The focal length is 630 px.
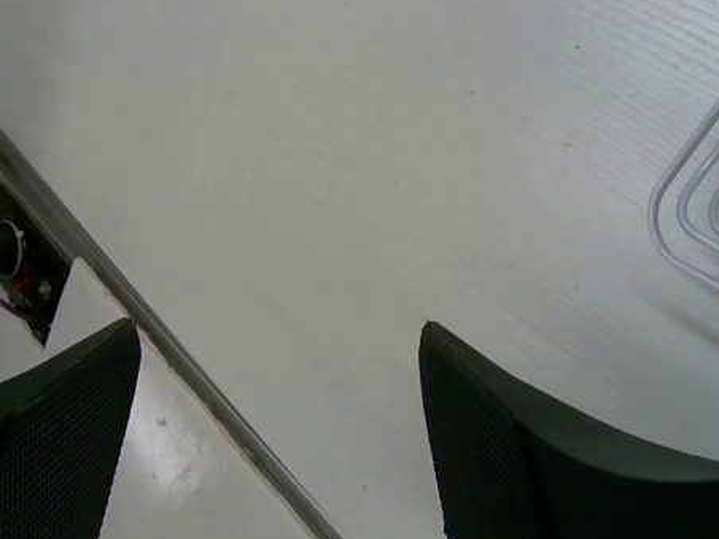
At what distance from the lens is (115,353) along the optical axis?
126 mm

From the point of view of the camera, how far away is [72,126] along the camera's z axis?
0.616 meters

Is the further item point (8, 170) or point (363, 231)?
point (8, 170)

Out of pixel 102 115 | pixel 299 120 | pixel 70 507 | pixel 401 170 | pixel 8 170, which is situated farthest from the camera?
pixel 8 170

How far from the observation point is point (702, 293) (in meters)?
0.319

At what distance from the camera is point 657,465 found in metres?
0.071

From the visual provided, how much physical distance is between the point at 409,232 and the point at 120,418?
29.3 centimetres

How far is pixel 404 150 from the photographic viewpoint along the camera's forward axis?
1.331 ft

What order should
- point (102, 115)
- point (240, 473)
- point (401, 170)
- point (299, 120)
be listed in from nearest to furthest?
point (401, 170) → point (299, 120) → point (240, 473) → point (102, 115)

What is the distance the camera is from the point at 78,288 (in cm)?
60.5

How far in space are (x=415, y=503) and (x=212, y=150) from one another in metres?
0.309

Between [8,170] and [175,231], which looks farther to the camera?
[8,170]

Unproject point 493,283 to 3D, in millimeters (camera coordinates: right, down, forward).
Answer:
(78, 8, 376)

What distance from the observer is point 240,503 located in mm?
489

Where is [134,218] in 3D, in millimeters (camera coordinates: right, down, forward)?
(-209, -47, 563)

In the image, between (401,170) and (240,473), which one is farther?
(240,473)

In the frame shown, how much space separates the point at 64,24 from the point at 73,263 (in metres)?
0.250

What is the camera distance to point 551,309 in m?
0.358

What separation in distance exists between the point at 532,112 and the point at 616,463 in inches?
12.50

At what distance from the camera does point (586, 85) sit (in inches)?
13.56

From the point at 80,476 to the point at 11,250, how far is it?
62.2cm

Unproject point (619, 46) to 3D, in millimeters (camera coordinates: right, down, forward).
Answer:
(135, -116, 335)

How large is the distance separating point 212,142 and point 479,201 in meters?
0.236
